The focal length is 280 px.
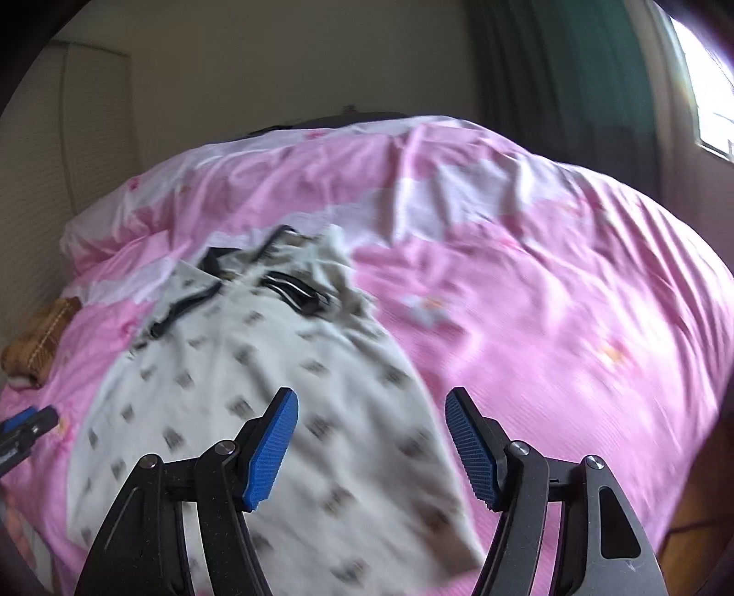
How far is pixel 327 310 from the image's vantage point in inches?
11.55

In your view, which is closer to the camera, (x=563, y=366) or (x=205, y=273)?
(x=563, y=366)

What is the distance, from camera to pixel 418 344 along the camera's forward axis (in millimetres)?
246

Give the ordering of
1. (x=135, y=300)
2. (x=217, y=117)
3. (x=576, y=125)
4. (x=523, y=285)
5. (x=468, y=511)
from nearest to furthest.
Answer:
(x=468, y=511) → (x=523, y=285) → (x=135, y=300) → (x=576, y=125) → (x=217, y=117)

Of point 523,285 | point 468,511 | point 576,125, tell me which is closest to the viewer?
point 468,511

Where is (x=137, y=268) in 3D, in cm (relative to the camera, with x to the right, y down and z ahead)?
(-50.9, -10.1, 45.2)

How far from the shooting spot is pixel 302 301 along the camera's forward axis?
11.99 inches

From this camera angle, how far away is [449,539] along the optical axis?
0.385ft

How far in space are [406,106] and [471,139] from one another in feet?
6.246

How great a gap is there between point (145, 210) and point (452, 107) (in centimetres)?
240.1

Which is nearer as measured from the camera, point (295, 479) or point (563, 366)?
point (295, 479)

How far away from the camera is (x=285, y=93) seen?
1619 mm

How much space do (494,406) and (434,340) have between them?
87 millimetres

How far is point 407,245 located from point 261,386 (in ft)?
0.875

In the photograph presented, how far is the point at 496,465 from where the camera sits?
0.065 meters

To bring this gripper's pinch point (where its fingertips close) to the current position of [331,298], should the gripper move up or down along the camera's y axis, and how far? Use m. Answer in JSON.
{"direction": "up", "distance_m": 0.054}

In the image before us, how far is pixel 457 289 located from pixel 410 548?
0.248 metres

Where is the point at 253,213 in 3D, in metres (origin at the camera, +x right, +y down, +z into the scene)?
(-0.217, -0.187, 0.467)

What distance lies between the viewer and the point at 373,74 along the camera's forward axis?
164.6 cm

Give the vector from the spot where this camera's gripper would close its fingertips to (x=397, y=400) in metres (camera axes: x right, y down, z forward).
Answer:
(0.017, 0.022, 0.056)

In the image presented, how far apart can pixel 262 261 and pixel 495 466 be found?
1.327ft

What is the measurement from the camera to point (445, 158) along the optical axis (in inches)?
17.17

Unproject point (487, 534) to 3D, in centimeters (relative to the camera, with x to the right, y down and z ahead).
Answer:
(7.0, 13.2, 12.0)

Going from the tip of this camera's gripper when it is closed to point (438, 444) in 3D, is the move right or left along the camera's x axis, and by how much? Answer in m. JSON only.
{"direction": "right", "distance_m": 0.040}

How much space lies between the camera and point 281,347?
24.0 cm

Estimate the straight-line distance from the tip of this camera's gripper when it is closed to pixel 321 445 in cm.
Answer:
7.2

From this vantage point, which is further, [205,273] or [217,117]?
[217,117]
